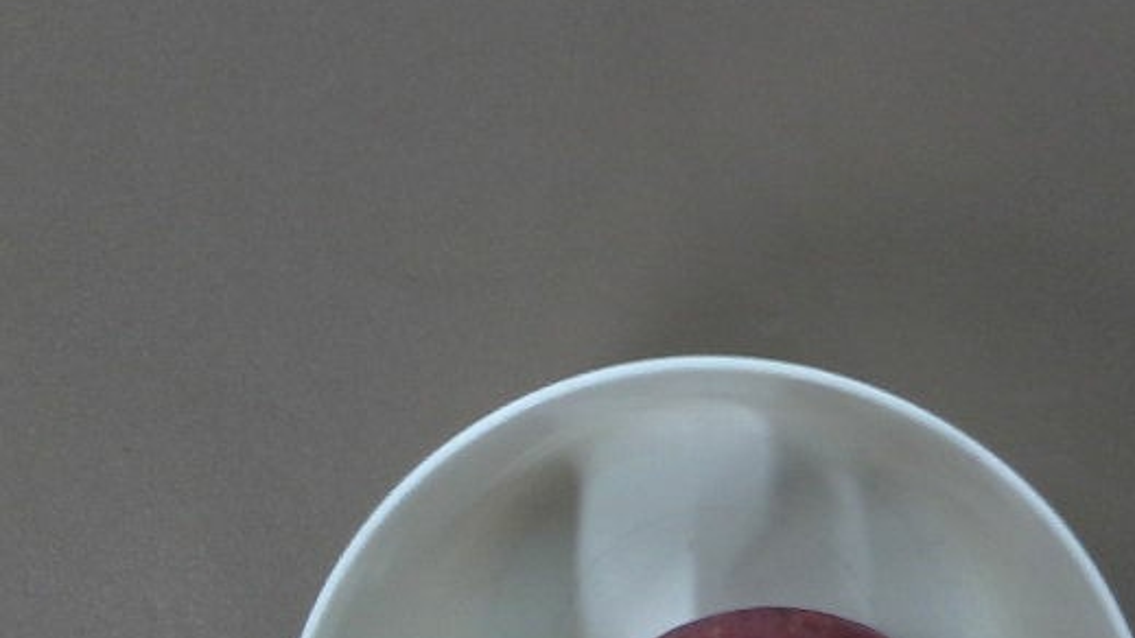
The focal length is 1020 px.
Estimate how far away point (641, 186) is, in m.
0.182
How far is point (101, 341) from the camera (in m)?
0.186
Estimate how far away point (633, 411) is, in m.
0.172
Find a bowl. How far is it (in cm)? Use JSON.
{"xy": [635, 499], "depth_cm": 17.6}
